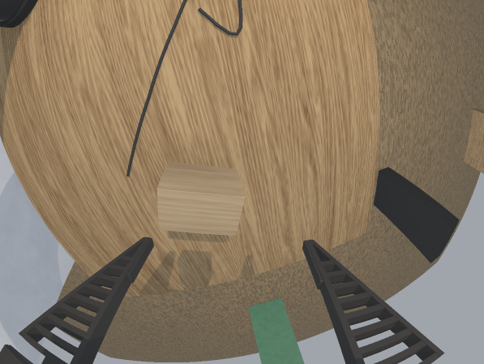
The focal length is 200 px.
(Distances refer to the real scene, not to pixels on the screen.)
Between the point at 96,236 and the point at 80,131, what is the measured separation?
153 millimetres

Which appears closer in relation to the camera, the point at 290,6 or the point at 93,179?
the point at 290,6

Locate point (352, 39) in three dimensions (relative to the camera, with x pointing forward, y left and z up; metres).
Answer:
(0.161, -0.123, 0.159)

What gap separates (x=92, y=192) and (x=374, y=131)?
370mm

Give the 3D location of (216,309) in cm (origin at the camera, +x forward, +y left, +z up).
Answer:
(181.1, 26.9, -133.8)

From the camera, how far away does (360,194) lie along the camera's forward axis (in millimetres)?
269

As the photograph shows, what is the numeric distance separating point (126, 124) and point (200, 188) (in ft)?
0.341

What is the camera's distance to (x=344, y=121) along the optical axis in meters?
0.209

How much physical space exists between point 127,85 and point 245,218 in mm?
203

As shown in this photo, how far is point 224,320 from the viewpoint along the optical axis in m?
1.979

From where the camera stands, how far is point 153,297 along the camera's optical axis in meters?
1.572

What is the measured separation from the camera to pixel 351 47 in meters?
0.166

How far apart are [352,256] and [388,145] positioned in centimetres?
117.2

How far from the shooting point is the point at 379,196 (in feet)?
4.299

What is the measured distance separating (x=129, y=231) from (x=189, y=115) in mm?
172

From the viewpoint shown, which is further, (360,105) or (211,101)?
(360,105)

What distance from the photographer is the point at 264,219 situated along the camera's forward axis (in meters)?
0.258

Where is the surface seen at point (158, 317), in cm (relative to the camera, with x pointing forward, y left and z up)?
(179.5, 95.2, -153.2)

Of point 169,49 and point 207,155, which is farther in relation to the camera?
point 207,155

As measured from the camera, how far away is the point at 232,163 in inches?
8.40

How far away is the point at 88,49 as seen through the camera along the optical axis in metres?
0.128
